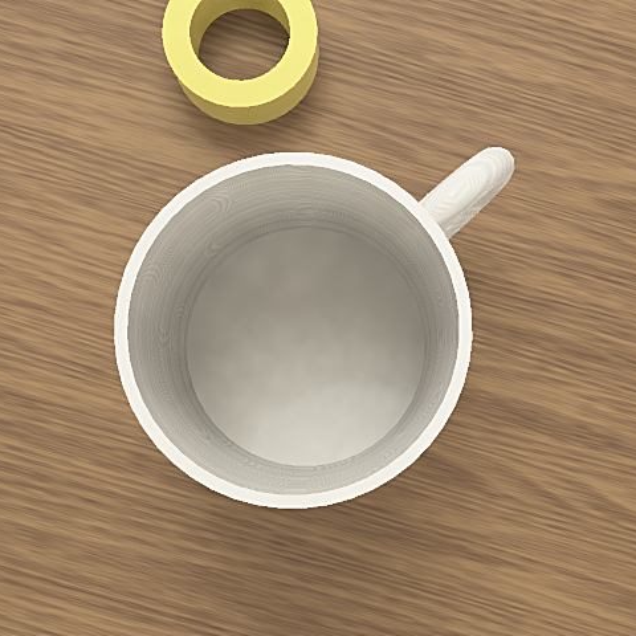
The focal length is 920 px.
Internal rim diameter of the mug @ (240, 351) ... 7.9 cm
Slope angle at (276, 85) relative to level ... 0°
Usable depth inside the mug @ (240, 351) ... 8.0 cm
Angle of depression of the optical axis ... 85°
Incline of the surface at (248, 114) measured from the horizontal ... 90°
